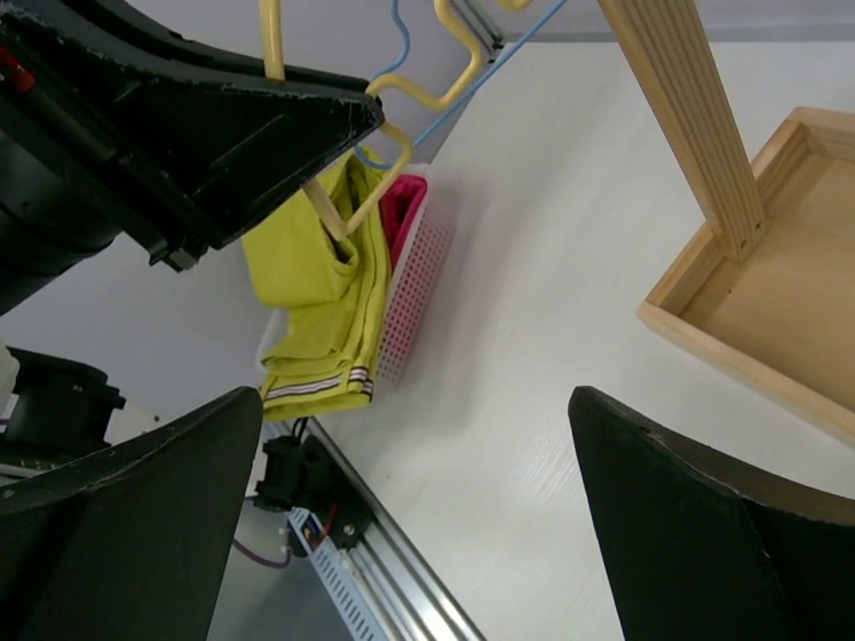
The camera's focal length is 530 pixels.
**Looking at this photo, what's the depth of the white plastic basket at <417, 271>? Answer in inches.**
Roughly 28.5 in.

